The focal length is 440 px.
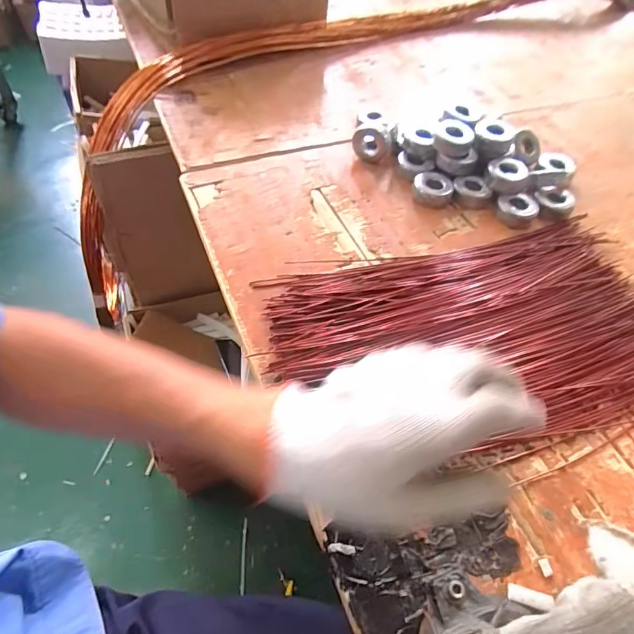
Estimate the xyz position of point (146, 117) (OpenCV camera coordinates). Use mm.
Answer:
(-418, -491, 1082)

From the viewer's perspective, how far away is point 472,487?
0.829 feet

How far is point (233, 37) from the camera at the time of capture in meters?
0.754

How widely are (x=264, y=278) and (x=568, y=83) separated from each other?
75.2cm

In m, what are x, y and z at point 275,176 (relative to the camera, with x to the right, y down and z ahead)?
(-0.057, -0.194, 0.606)

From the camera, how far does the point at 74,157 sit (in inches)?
73.25

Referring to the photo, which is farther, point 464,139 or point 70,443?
point 70,443

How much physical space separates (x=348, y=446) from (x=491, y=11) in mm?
1095

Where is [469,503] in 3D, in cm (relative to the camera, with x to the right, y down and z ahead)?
(8.7, 10.7, 25.3)

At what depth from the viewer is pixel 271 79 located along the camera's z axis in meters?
0.766

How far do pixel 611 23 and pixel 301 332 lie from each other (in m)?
1.121

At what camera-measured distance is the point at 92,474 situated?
1.095 metres

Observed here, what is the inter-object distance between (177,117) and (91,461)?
34.57 inches

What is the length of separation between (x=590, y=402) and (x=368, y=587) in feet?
0.883

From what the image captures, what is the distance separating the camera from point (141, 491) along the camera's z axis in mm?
1070

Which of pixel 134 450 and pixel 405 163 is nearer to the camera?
pixel 405 163

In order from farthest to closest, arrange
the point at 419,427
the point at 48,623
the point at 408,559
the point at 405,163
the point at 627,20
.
the point at 627,20
the point at 405,163
the point at 48,623
the point at 408,559
the point at 419,427

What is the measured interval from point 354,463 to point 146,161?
0.669 m

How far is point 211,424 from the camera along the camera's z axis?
0.893ft

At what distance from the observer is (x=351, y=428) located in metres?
0.254

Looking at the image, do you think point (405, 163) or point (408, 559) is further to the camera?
point (405, 163)

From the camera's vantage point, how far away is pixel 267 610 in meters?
0.433

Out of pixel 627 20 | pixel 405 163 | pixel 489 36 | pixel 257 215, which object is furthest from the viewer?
pixel 627 20
